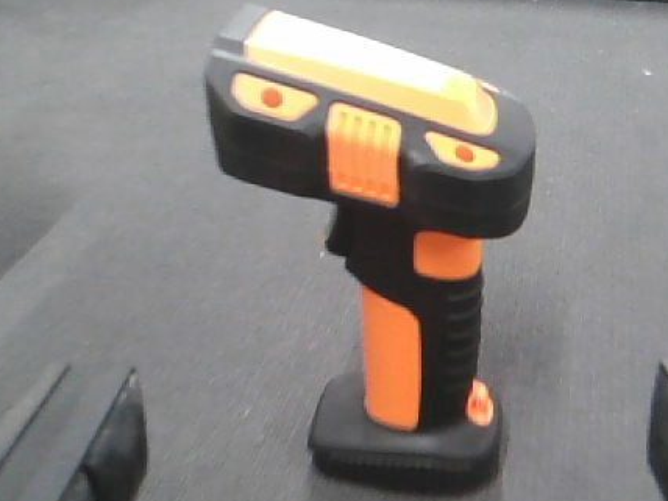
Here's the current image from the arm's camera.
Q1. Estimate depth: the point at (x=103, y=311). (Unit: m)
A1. approx. 0.426 metres

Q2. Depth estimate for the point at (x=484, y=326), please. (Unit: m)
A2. approx. 0.395 metres

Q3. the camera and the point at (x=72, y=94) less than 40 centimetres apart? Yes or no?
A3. no

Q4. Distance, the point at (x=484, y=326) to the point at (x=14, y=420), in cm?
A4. approx. 32.0 centimetres

